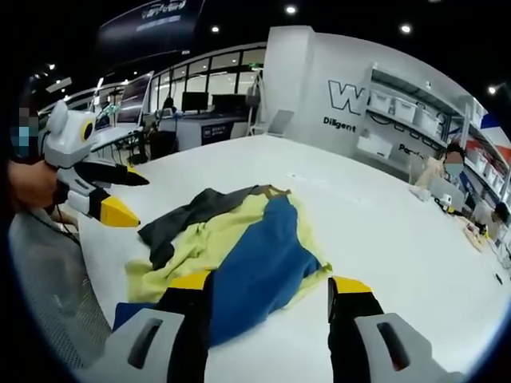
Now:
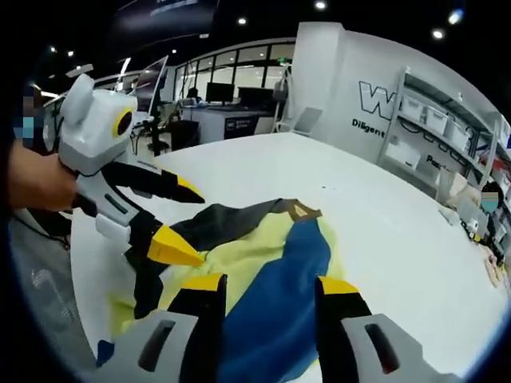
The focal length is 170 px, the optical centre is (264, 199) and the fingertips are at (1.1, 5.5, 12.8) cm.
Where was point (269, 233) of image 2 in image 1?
[250, 207]
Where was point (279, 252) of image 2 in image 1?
[260, 219]
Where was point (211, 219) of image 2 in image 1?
[206, 199]
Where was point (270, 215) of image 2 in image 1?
[250, 196]
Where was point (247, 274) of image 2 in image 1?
[236, 234]
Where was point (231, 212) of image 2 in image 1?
[220, 195]
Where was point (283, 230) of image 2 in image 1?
[261, 205]
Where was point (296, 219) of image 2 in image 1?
[270, 198]
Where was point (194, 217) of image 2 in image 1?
[191, 200]
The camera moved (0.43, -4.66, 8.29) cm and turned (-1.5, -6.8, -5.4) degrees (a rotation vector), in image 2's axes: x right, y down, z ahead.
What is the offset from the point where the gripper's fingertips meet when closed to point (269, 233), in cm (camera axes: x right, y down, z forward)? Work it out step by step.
In image 1: (250, 207)
Lens distortion: small
With the camera's turn undone = (250, 207) rotated by (1.5, 6.8, 5.4) degrees = (270, 202)
Parallax in y = 202 - 233 = -31 px
Pixels from centre = 202 - 199 = 3 px
Depth = (focal length × move down - pixels from centre × move ahead) / parallax = (170 × (-4.66) - 3 × 8.29) / (-31) = (-792.2 - 24.87) / (-31) = -817.07 / (-31) = 26.4 cm
Right of the camera = (x - centre x) × depth / focal length = (269 - 264) × 26.4 / 170 = 0.8 cm
Down from the camera = (y - centre y) × depth / focal length = (233 - 199) × 26.4 / 170 = 5.3 cm
Offset = (right, down, depth) - fingertips = (0.8, 5.3, 26.4) - (1.1, 5.5, 12.8) = (-0.3, -0.2, 13.6) cm
Between the fingers? no
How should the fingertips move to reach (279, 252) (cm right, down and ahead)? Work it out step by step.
In image 1: (260, 219)
Lens distortion: small
With the camera's turn undone = (260, 219) rotated by (1.5, 6.8, 5.4) degrees = (279, 215)
Parallax in y = 215 - 252 = -37 px
Pixels from centre = 215 - 199 = 16 px
Depth = (focal length × move down - pixels from centre × move ahead) / parallax = (170 × (-4.66) - 16 × 8.29) / (-37) = (-792.2 - 132.64) / (-37) = -924.84 / (-37) = 25.0 cm
Right of the camera ≈ 2.3 cm
Down from the camera ≈ 8.1 cm
Offset = (right, down, depth) - fingertips = (2.3, 8.1, 25.0) - (1.1, 5.5, 12.8) = (1.2, 2.6, 12.2) cm
Between the fingers? no
